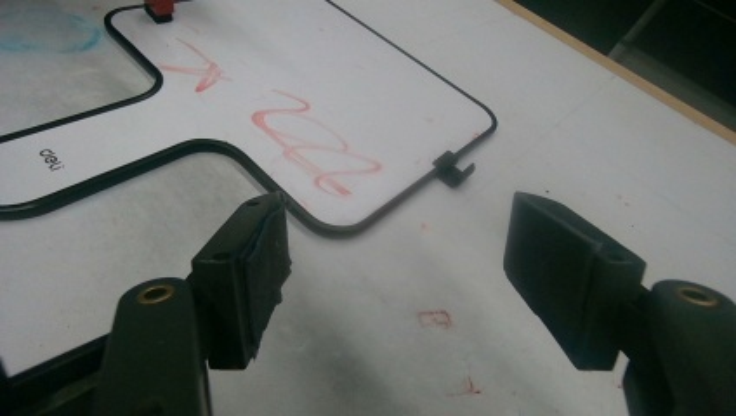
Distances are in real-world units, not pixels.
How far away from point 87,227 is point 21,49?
4.77 inches

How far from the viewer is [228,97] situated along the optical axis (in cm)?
19.7

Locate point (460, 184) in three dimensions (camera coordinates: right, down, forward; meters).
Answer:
(0.051, -0.013, 0.206)

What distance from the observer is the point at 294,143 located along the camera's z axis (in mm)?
188

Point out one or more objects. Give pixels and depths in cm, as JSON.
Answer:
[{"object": "small black clip", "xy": [452, 170], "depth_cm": 20.2}]

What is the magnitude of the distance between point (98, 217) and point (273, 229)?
96 millimetres

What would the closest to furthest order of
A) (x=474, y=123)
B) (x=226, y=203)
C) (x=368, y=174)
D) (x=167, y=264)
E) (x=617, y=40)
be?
1. (x=167, y=264)
2. (x=226, y=203)
3. (x=368, y=174)
4. (x=474, y=123)
5. (x=617, y=40)

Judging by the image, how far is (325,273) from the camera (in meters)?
0.15

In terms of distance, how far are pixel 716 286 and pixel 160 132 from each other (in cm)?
29.9

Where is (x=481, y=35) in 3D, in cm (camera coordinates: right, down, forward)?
(10.4, -15.7, 33.9)

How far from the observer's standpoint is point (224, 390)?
0.12 meters

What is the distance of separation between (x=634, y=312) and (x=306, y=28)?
0.26 meters

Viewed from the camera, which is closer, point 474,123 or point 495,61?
point 474,123

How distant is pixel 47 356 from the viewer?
111 millimetres

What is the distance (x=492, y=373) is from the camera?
0.468ft

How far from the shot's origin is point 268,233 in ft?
0.28

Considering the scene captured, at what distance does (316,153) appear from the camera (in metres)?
0.19

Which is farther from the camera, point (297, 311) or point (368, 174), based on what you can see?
point (368, 174)
